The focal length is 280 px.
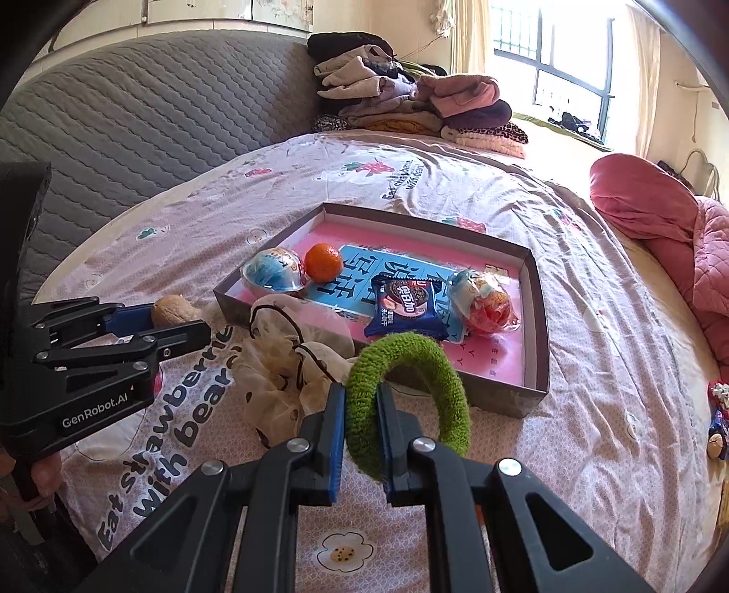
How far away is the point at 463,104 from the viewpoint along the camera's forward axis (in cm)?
82.5

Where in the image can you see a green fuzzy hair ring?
(449,397)

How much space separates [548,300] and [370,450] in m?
0.297

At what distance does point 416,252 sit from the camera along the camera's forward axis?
1.121 feet

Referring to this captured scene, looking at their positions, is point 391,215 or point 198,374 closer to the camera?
point 198,374

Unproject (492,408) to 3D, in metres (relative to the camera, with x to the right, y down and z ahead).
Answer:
(0.101, 0.069, 0.192)

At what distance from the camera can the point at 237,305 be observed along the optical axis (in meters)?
0.238

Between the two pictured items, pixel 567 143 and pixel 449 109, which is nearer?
pixel 449 109

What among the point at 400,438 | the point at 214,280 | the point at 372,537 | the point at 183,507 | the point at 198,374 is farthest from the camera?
the point at 214,280

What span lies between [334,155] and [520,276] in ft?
1.914

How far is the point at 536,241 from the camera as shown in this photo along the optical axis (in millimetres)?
381

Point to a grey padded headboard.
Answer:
(137,119)

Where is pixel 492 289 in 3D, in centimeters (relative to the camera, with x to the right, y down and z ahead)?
(11.0, -2.5, 21.7)

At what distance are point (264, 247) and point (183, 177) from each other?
2.081 feet

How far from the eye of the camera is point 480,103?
80.0 centimetres

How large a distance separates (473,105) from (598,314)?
3.357ft

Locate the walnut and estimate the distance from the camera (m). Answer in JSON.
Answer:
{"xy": [169, 310], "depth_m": 0.143}

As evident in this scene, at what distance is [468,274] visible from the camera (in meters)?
0.233

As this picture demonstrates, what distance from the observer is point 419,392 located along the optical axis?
0.673ft

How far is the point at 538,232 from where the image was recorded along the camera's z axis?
0.404 m
